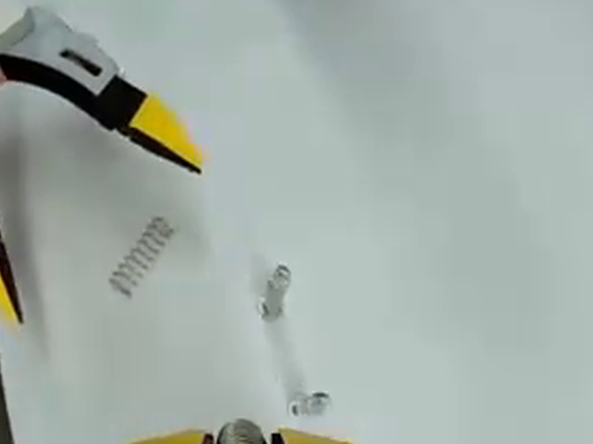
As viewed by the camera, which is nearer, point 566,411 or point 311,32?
point 566,411

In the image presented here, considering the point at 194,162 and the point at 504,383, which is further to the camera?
the point at 504,383

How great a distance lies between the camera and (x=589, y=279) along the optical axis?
31.7 cm

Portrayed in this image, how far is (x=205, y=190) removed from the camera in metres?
0.306

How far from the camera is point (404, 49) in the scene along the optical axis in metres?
0.402

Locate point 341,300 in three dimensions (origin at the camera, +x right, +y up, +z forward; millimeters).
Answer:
(29, -50, 283)

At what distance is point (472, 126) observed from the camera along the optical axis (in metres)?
0.369

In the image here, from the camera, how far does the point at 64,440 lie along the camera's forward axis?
0.218m

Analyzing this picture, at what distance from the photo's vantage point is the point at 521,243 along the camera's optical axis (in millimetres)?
322

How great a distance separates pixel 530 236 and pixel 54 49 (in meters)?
0.354

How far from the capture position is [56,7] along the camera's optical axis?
387 millimetres

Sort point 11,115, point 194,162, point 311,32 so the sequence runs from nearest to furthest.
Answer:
point 194,162
point 11,115
point 311,32

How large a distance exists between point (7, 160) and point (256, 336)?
23.6cm

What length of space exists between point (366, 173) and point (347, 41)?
0.485ft

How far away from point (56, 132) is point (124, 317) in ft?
0.542

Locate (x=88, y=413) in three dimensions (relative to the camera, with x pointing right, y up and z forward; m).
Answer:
(-0.121, -0.114, 0.228)

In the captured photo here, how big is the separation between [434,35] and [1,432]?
1.680 ft

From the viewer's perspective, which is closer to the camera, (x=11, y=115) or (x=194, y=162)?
(x=194, y=162)

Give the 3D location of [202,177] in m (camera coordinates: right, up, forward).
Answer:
(-0.065, 0.032, 0.310)

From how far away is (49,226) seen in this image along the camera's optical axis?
27.9 centimetres

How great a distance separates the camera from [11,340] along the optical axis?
0.783 feet

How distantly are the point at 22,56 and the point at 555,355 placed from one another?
396mm

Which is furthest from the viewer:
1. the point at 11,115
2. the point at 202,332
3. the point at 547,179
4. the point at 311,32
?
the point at 311,32
